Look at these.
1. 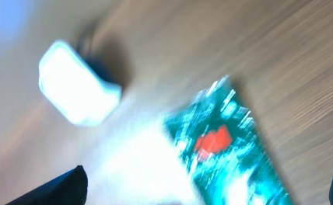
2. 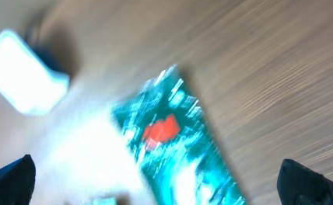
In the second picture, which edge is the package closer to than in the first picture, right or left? left
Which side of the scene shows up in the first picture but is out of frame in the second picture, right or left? left
